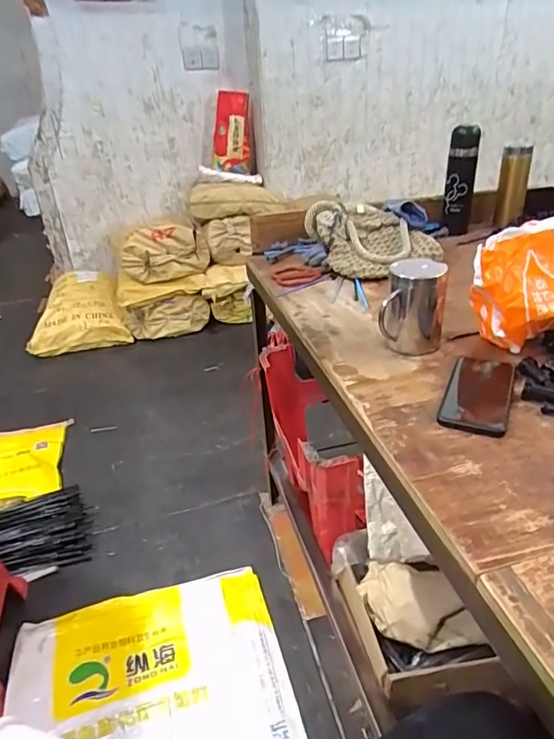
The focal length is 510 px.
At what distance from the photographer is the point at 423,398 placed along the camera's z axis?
24.83 inches

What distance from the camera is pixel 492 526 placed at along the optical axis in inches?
17.89

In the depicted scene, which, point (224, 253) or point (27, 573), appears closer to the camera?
point (27, 573)

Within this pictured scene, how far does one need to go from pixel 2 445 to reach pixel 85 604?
76.3 cm

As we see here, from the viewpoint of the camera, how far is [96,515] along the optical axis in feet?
4.707

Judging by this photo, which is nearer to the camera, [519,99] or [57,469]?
[57,469]

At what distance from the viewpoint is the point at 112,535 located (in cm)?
140.0

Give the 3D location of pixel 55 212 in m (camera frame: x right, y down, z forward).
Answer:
(-1.034, -0.731, 2.379)

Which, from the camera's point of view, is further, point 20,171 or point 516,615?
point 20,171

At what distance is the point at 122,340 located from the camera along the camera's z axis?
2.335m

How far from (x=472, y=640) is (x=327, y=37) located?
7.611 feet

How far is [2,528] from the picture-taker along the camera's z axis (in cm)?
134.3

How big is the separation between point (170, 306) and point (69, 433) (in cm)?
80.4

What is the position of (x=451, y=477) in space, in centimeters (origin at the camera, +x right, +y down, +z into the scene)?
(17.6, 10.9, 51.3)

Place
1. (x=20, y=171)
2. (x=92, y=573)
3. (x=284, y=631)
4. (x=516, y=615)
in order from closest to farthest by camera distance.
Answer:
(x=516, y=615), (x=284, y=631), (x=92, y=573), (x=20, y=171)

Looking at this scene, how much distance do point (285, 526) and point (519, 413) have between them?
36.62 inches

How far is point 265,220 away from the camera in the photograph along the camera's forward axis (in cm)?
109.9

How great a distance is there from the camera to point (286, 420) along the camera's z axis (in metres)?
1.293

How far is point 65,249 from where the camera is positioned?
8.524 ft

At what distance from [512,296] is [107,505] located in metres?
1.242

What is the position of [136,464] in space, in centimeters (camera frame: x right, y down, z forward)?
(-45.9, 31.0, 167.2)

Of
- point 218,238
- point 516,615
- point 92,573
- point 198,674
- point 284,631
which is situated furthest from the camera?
point 218,238

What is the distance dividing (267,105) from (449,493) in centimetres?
227.5
